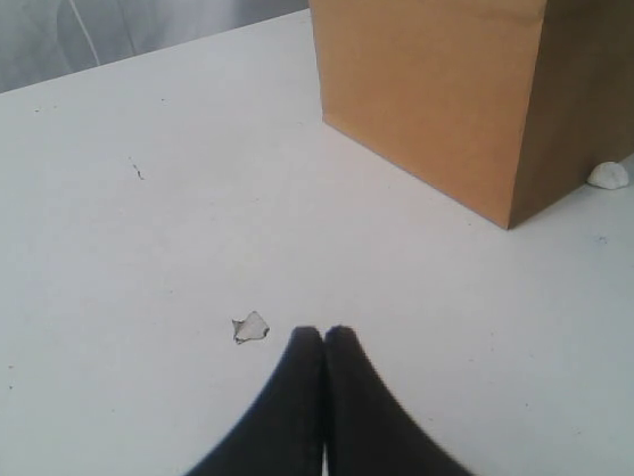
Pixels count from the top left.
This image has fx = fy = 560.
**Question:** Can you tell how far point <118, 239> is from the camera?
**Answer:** 0.406 metres.

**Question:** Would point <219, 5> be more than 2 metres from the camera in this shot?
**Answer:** No.

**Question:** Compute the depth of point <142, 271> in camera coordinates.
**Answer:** 0.375 metres.

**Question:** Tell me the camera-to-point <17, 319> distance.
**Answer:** 0.355 metres.

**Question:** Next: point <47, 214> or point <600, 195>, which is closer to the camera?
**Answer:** Point <600, 195>.

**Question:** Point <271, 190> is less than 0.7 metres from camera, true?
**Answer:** Yes.

